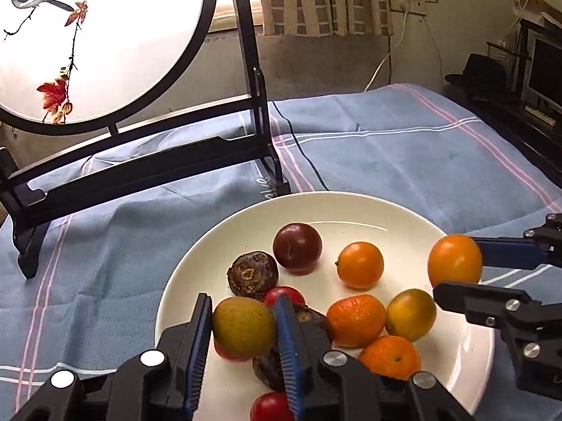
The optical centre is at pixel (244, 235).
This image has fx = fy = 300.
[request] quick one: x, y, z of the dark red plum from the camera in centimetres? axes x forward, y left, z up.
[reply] (23.5, -4.4, -1.5)
